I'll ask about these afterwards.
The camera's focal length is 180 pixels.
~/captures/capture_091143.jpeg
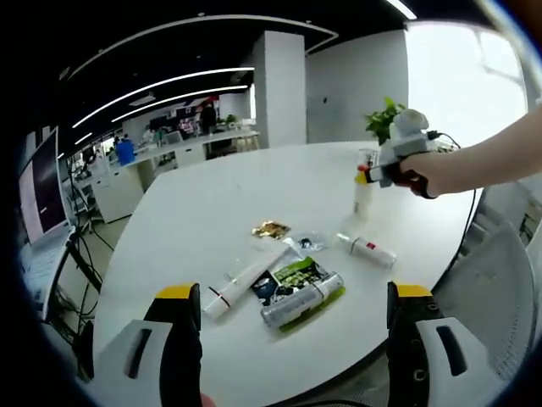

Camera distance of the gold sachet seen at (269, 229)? 15.7 inches
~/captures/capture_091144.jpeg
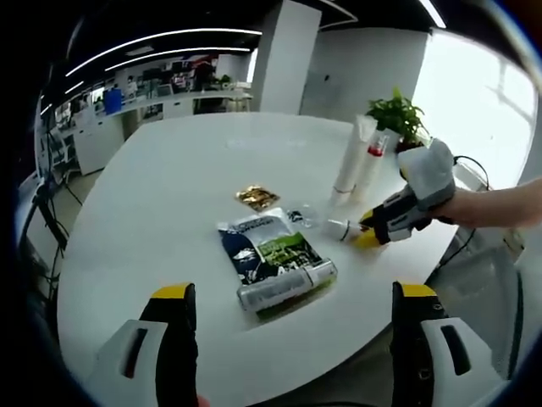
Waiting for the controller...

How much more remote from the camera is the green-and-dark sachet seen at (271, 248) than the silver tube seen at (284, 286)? 2.8 inches
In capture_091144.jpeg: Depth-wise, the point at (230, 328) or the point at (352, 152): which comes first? the point at (230, 328)
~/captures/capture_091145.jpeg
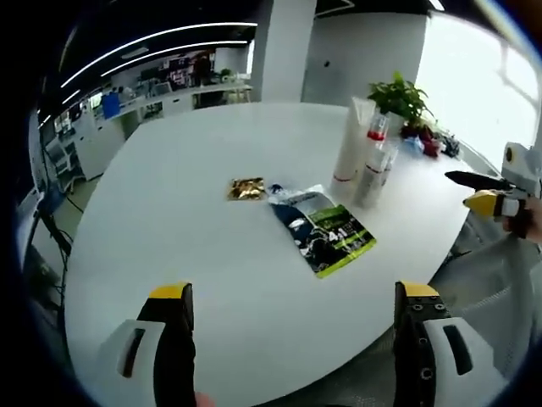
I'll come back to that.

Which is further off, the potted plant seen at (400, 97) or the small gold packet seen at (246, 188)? the potted plant
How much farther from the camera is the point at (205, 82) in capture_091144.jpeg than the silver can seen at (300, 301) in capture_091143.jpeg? 100.8 inches
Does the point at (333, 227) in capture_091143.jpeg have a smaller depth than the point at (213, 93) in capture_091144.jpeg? yep
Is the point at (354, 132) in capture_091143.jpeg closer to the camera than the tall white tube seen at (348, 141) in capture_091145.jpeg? nope
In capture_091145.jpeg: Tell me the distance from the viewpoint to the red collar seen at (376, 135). 11.2 inches
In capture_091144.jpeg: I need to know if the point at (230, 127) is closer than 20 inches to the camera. nope
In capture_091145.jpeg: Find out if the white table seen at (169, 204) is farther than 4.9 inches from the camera yep
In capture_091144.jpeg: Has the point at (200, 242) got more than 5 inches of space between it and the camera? yep
